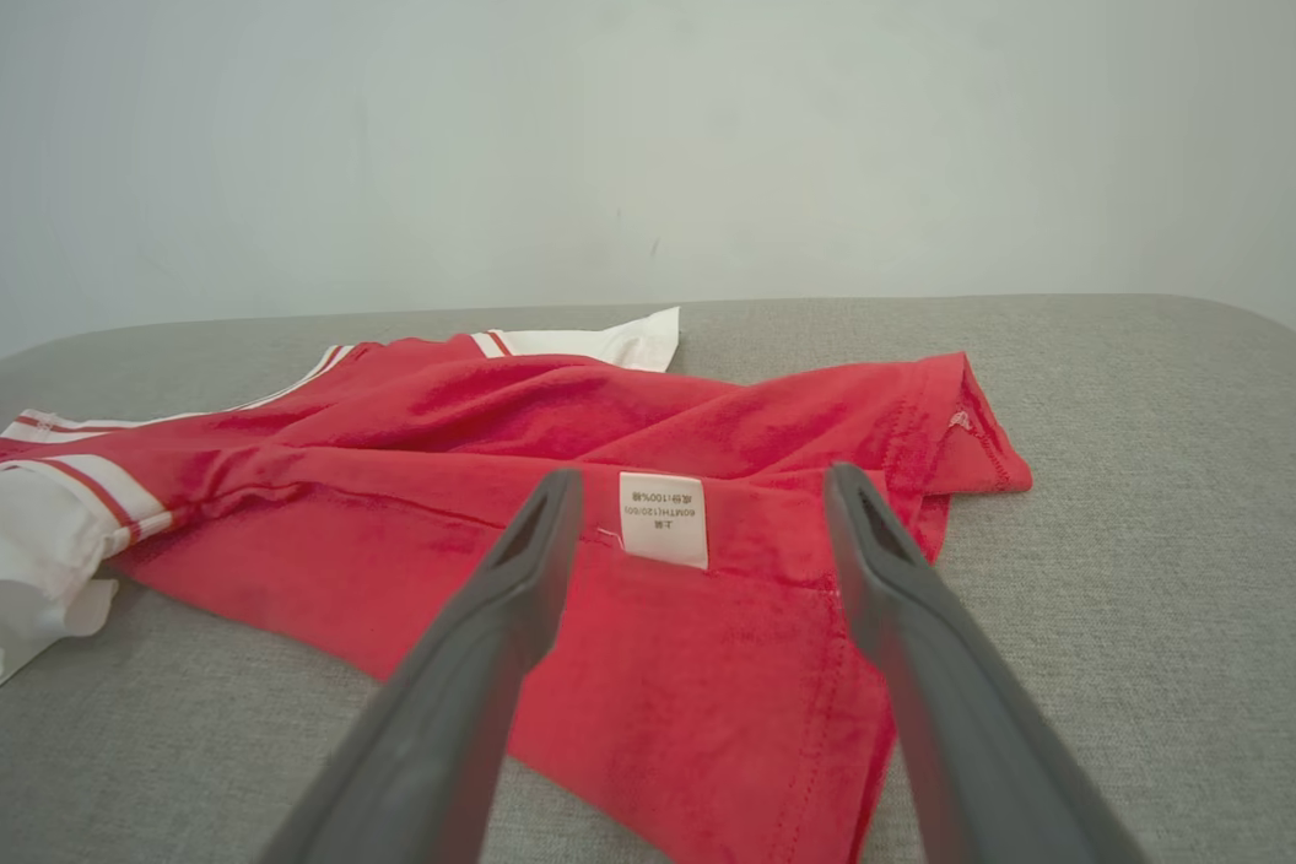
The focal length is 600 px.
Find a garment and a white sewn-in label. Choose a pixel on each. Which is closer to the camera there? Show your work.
Garment: at (328, 500), depth ≈ 22.1 cm
White sewn-in label: at (660, 500), depth ≈ 18.1 cm
Comparison: 18.1 < 22.1
Closer to the camera: white sewn-in label
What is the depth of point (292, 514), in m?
0.221
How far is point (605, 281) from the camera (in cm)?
63.8
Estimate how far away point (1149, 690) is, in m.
0.176
